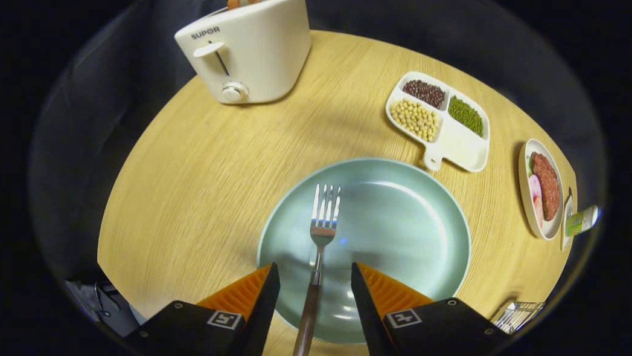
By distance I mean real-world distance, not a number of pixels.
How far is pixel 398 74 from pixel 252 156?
29.1 centimetres

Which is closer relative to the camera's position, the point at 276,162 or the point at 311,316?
the point at 311,316

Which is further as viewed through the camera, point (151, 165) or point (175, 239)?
point (151, 165)

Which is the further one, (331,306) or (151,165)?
(151,165)

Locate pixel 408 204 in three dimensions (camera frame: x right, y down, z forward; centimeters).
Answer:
(9.7, 3.1, 19.1)

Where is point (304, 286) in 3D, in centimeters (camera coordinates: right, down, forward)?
(-1.1, 11.9, 16.3)

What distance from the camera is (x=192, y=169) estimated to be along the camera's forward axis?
22.8cm

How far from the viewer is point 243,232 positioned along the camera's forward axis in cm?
19.5

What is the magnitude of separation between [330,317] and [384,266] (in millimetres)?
80

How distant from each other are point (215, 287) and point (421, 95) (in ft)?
1.329

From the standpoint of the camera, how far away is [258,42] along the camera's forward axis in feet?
0.501

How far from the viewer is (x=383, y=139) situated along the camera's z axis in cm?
23.0

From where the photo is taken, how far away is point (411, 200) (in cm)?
19.2

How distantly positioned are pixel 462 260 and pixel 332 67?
14.39 inches

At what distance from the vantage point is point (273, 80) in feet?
0.713

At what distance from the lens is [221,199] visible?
0.689 feet

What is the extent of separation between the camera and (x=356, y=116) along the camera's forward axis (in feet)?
0.806

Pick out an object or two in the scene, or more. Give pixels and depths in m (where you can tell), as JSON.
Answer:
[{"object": "pale green plate", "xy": [407, 214], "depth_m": 0.187}, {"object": "small plate", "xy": [541, 187]}, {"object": "fork", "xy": [320, 245], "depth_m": 0.177}, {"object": "white toaster", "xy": [247, 45], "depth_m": 0.154}, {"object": "wire cutlery holder", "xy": [517, 314]}]
